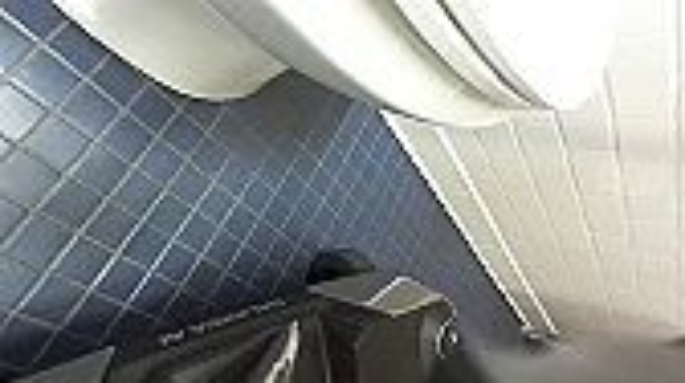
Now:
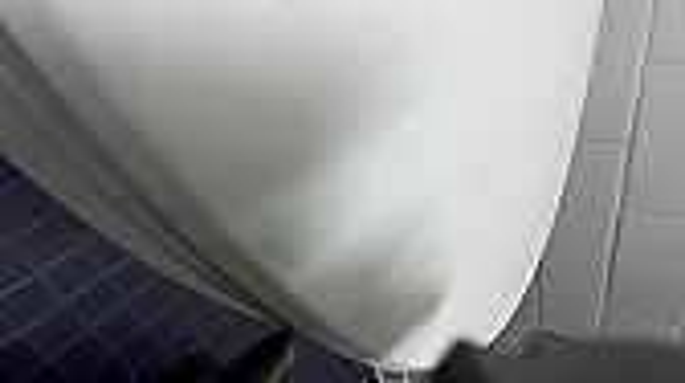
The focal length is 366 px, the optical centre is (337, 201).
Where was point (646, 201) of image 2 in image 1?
out of view
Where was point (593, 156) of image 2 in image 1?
out of view
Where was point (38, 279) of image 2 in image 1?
[197, 214]
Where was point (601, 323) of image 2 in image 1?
[677, 97]
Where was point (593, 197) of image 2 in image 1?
out of view
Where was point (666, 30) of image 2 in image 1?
out of view
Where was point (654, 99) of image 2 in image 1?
out of view
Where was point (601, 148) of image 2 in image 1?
out of view
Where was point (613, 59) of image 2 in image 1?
out of view
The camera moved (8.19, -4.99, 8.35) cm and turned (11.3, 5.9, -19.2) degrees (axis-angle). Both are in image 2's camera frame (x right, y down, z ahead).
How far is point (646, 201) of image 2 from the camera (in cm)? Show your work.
Same point in image 1: out of view, so can't triangulate
Depth: about 37.9 cm
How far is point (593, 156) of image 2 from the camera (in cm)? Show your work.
Same point in image 1: out of view, so can't triangulate
Depth: about 38.8 cm
